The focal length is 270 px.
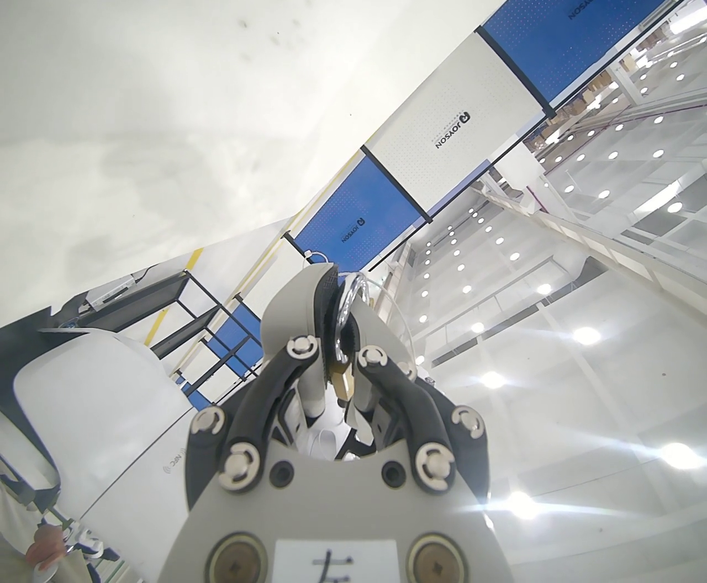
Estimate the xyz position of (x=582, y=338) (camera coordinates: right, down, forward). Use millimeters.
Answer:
(5964, 1168, 6303)

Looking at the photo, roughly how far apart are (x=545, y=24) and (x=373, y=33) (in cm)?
297.8

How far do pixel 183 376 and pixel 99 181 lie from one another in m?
6.919

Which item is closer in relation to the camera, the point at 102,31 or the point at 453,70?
the point at 102,31

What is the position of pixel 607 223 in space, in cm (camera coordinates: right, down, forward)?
(726.6, -187.3, 682.2)

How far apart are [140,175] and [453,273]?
11568 millimetres

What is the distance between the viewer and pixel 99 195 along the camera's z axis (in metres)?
0.168

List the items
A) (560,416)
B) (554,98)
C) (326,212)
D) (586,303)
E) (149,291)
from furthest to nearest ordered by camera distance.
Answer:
(586,303) > (560,416) > (326,212) > (554,98) > (149,291)

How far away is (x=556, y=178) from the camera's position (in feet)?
29.949

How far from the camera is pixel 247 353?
466.8cm

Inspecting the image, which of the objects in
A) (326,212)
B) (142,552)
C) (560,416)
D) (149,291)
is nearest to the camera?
(142,552)

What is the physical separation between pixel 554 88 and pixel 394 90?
2727 millimetres

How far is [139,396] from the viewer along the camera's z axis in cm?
40.2

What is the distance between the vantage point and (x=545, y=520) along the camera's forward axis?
16.478 ft

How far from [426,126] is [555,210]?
855.7cm

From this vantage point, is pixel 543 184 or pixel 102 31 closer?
pixel 102 31

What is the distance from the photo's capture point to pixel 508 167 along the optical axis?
28.159ft

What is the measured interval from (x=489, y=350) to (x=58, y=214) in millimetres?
9346

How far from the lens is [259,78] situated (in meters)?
0.184

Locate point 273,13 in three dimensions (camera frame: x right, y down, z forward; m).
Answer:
(-0.041, -0.164, 0.144)

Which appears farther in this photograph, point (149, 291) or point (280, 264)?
point (280, 264)

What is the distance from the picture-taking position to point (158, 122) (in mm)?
156

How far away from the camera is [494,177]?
10385 mm
